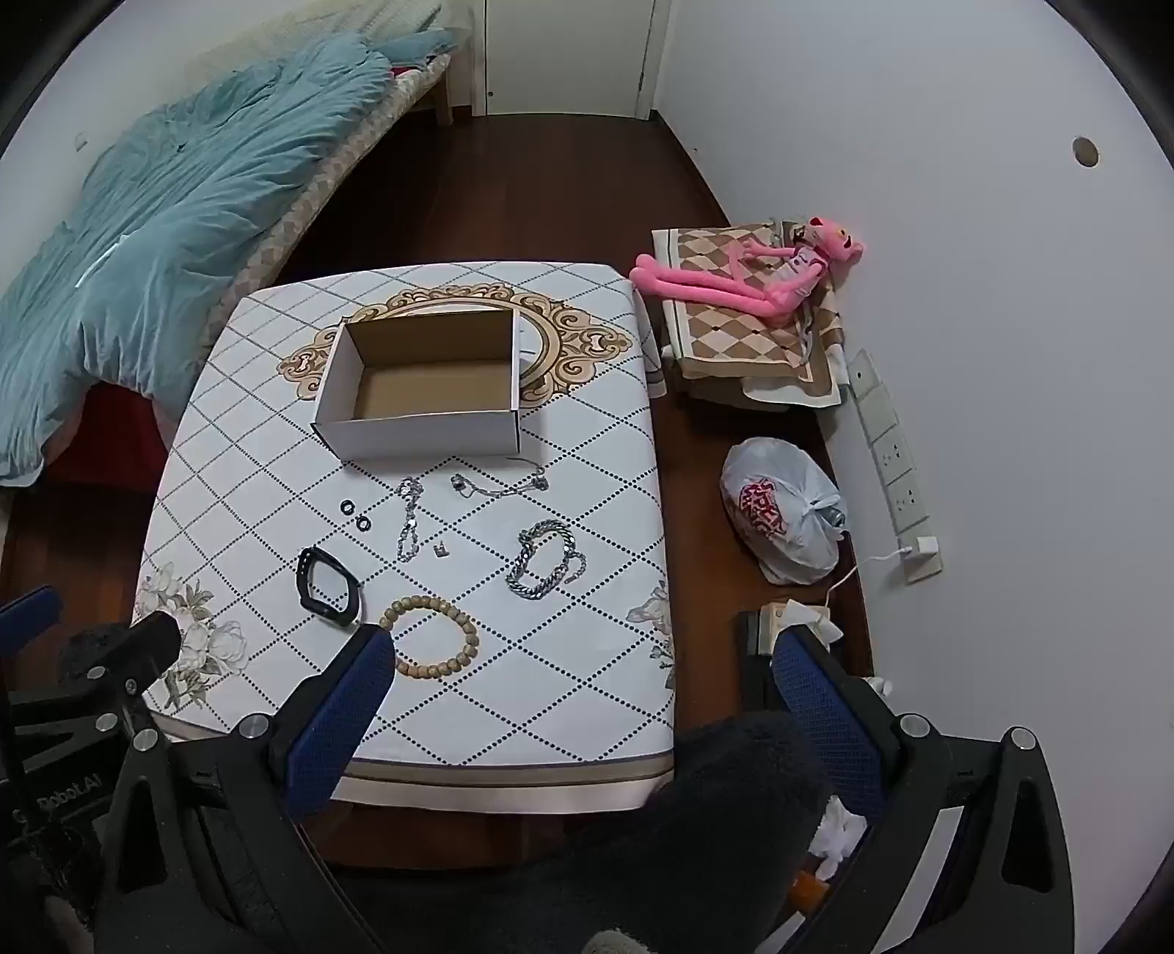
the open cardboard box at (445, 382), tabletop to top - 0.069 m
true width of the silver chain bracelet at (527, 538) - 0.067 m
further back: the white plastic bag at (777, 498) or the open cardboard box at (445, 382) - The white plastic bag
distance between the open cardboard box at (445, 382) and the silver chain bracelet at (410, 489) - 0.122 m
